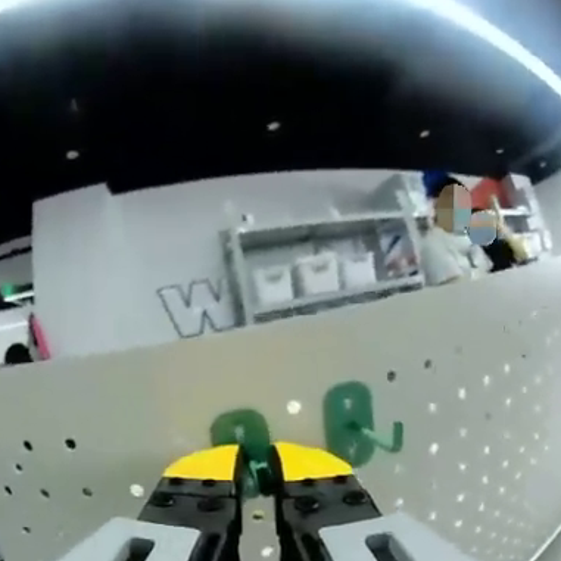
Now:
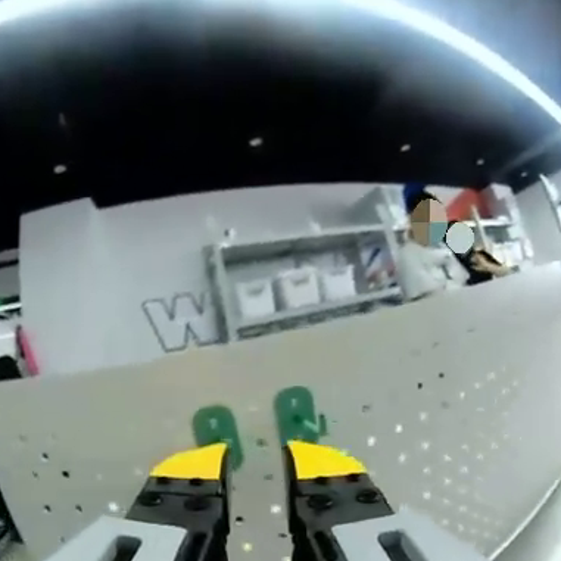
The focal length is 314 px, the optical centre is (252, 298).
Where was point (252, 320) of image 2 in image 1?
[270, 306]
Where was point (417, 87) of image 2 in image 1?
[436, 72]
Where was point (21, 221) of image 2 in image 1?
[34, 208]
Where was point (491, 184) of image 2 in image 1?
[509, 174]
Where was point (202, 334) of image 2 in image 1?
[219, 321]
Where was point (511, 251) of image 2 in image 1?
[531, 241]
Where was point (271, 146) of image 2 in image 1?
[287, 131]
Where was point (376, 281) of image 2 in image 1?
[395, 269]
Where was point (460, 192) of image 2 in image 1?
[479, 180]
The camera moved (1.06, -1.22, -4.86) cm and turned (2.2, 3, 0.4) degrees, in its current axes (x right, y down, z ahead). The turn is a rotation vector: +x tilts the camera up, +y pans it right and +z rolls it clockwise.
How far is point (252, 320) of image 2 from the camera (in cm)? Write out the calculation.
In image 1: (270, 306)
Lens distortion: small
With the camera's turn undone = (270, 306) rotated by (-2.2, -3, -0.4) degrees = (254, 318)
Shift in x = 254 - 252 = 2 px, too small to triangulate
Depth by eye ≈ 211.5 cm
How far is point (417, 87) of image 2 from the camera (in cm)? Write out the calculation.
In image 1: (436, 72)
Lens distortion: too large to triangulate
Depth by eye ≈ 190.0 cm
